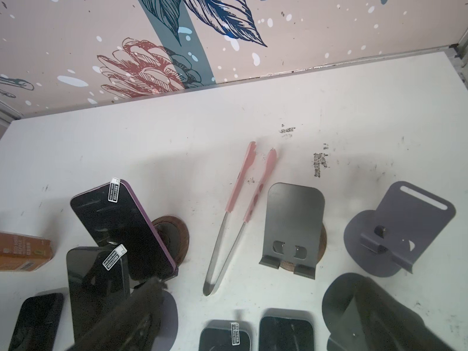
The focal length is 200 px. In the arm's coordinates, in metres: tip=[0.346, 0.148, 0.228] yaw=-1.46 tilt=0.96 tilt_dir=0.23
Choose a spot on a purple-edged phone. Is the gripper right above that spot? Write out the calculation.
Purple-edged phone: at (117, 223)
Where the gripper would land: (284, 286)
Gap right in the picture ≈ -0.203 m
Gap up in the picture ≈ 0.069 m
Picture right, in the arm's axes = (cos(yaw), sin(yaw)) = (cos(-1.46), sin(-1.46)) = (0.111, -0.994)
Picture up, in the arm's axes = (-sin(yaw), cos(yaw)) = (0.994, 0.111)
Move = gap right × picture right + gap up × picture up = -0.203 × (0.111, -0.994) + 0.069 × (0.994, 0.111) = (0.046, 0.209) m
Target = tip + move = (0.346, 0.148) + (0.046, 0.209) = (0.392, 0.357) m
Distance to move = √(0.046² + 0.209²) = 0.214 m
Lined up (within 0.02 m)? 0.214 ≥ 0.02, so no
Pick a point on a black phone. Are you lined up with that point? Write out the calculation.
Black phone: at (32, 339)
Where the gripper would land: (284, 286)
Gap right in the picture ≈ -0.387 m
Gap up in the picture ≈ -0.065 m
Picture right, in the arm's axes = (cos(yaw), sin(yaw)) = (cos(-1.46), sin(-1.46)) = (0.111, -0.994)
Picture up, in the arm's axes = (-sin(yaw), cos(yaw)) = (0.994, 0.111)
Move = gap right × picture right + gap up × picture up = -0.387 × (0.111, -0.994) + (-0.065) × (0.994, 0.111) = (-0.108, 0.377) m
Target = tip + move = (0.346, 0.148) + (-0.108, 0.377) = (0.238, 0.525) m
Distance to move = √((-0.108)² + 0.377²) = 0.392 m
Lined up (within 0.02 m)? 0.392 ≥ 0.02, so no
